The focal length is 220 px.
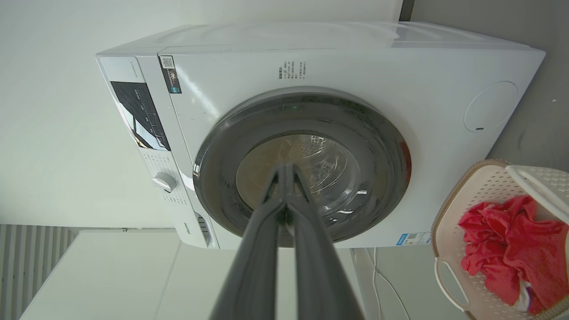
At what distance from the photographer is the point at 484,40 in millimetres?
427

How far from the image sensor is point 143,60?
375 mm

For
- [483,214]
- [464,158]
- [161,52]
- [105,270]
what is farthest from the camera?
[105,270]

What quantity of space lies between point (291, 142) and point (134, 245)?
65.50 inches

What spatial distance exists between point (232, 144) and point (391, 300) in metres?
1.182

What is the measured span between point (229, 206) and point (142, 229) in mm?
1534

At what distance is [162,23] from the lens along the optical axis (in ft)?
2.832

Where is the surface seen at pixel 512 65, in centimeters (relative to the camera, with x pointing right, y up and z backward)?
(42.9, 17.3, -38.6)

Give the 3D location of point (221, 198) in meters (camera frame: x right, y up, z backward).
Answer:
(-0.147, -0.099, -0.539)

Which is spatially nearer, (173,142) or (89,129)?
(173,142)

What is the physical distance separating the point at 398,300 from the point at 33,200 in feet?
7.907

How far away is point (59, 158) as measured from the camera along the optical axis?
4.177ft

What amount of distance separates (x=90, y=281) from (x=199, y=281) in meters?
0.710

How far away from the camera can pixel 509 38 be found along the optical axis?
1.537ft

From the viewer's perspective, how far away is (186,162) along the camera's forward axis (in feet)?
1.671

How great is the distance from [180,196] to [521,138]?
82.0 cm

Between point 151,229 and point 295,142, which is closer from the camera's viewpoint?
point 295,142

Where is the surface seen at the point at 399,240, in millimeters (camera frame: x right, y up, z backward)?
(386, -270, -716)

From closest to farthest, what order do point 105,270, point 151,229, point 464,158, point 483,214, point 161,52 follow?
point 161,52
point 483,214
point 464,158
point 105,270
point 151,229

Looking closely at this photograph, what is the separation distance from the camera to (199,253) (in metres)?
1.469

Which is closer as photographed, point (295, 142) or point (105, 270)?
point (295, 142)

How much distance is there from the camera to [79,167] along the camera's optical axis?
1.314 m

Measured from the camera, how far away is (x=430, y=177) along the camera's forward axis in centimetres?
54.5
